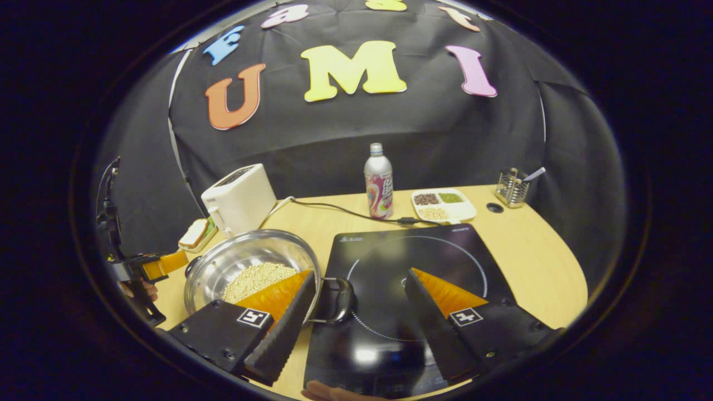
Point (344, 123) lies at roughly 57.0 cm from the camera.
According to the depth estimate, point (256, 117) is 52.3 cm from the camera.
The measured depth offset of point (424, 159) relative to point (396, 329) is 44.7 cm.
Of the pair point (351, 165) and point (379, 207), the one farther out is point (351, 165).
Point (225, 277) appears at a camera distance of 26.8 cm.
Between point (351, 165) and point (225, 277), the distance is 56.7 cm.
